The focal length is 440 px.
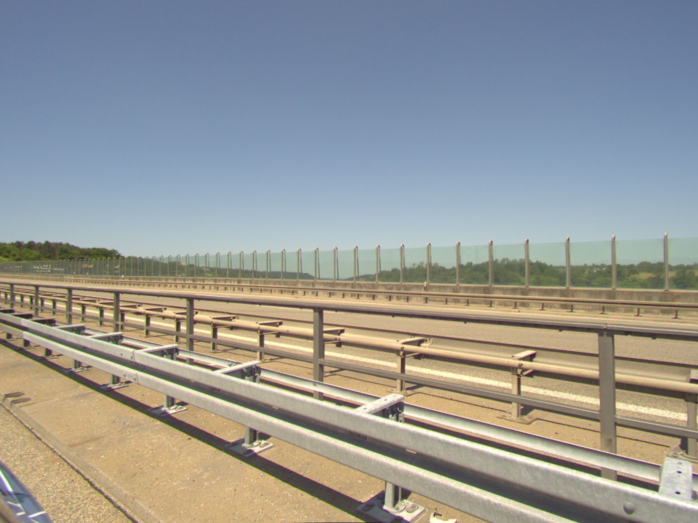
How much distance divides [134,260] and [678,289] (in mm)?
55984

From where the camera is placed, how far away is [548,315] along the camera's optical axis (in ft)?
66.1

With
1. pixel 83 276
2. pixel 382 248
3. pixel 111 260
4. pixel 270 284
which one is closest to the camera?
pixel 382 248

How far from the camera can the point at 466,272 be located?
25400 millimetres

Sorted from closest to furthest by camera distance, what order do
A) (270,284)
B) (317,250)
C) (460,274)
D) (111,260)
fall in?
(460,274) → (317,250) → (270,284) → (111,260)

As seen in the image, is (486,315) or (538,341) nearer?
(538,341)

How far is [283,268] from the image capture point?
3583cm

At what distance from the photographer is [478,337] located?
36.8ft

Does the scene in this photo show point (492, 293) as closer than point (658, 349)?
No

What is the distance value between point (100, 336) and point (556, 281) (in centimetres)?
2026

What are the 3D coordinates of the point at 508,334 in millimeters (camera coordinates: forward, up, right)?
(12250, -1980, 4474)

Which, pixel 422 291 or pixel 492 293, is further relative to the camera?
pixel 422 291

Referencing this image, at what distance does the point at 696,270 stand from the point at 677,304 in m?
1.99

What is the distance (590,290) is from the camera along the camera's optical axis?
68.7 ft

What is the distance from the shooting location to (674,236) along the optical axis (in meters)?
18.9

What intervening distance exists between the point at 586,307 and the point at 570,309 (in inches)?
29.0

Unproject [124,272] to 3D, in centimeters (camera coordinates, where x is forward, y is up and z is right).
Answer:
(5705, -136, -2946)

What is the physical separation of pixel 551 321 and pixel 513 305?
22.3ft

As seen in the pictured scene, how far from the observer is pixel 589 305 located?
1984 cm

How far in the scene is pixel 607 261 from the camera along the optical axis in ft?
67.6

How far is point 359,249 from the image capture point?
101 feet

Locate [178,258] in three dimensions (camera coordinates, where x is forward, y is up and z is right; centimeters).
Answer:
(4788, 30, -1885)

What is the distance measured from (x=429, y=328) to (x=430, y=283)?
13684 mm
